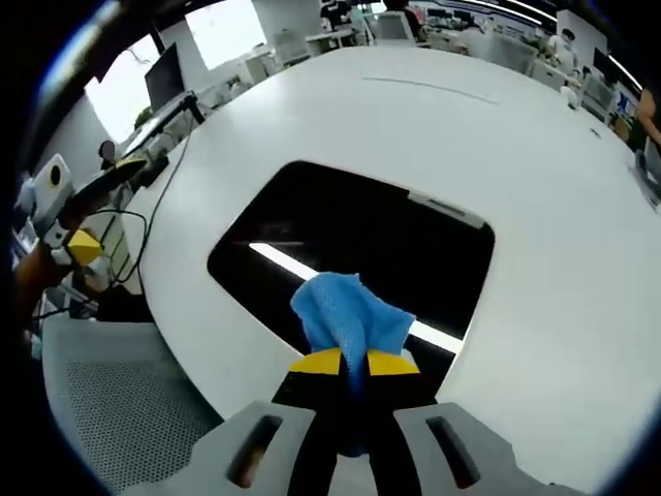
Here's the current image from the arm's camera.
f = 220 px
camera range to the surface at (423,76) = 0.355m.
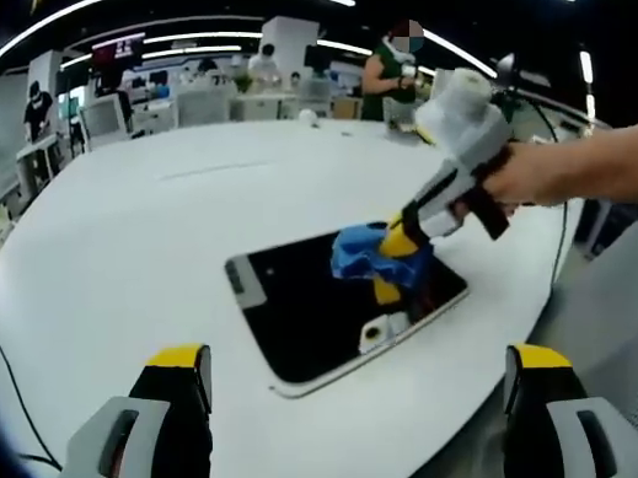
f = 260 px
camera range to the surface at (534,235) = 0.387m.
